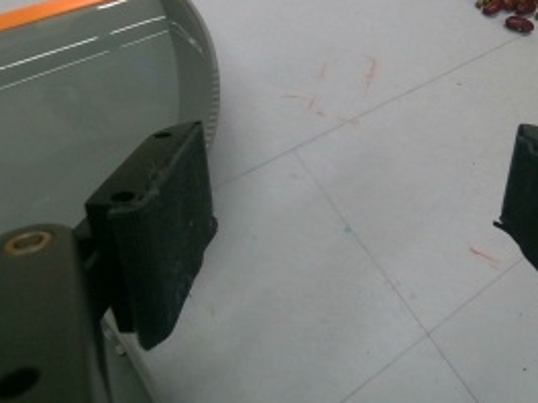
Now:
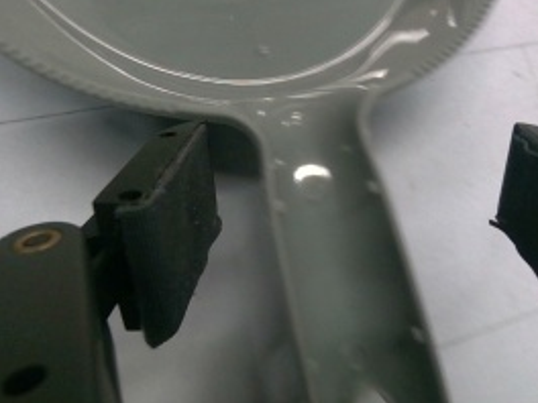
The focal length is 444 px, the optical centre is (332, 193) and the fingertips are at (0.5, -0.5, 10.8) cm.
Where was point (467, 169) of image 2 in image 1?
[263, 278]
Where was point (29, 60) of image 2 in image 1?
out of view
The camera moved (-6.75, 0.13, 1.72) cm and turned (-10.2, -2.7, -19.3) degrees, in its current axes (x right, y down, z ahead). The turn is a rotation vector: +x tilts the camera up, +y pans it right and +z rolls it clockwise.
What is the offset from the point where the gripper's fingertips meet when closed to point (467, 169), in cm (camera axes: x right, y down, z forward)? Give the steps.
In image 1: (263, 278)
Lens distortion: small
With the camera's turn undone = (263, 278) rotated by (10.2, 2.7, 19.3) degrees = (274, 176)
Disparity in x = 274 - 467 = -193 px
Pixels from centre = 274 - 332 = -58 px
Depth = (focal length * move right - pixels from centre * move ahead) / disparity = (444 * (-6.75) - (-58) * 1.72) / (-193) = (-2997 - (-99.76)) / (-193) = -2897.24 / (-193) = 15.0 cm
Right of the camera = (x - centre x) * depth / focal length = (467 - 332) * 15.0 / 444 = 4.6 cm
Down from the camera = (y - centre y) * depth / focal length = (169 - 193) * 15.0 / 444 = -0.8 cm
Offset = (right, down, depth) - fingertips = (4.6, -0.8, 15.0) - (0.5, -0.5, 10.8) = (4.1, -0.3, 4.2) cm
If I closed now, would that point be between the fingertips? no
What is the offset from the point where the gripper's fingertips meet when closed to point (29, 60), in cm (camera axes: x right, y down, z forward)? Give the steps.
In image 1: out of view, so can't triangulate
Estimated depth ≈ 11.5 cm
Right of the camera = (x - centre x) * depth / focal length = (29 - 332) * 11.5 / 444 = -7.8 cm
Down from the camera = (y - centre y) * depth / focal length = (60 - 193) * 11.5 / 444 = -3.4 cm
Offset = (right, down, depth) - fingertips = (-7.8, -3.4, 11.5) - (0.5, -0.5, 10.8) = (-8.3, -2.9, 0.7) cm
If I closed now, would that point be between the fingertips? no
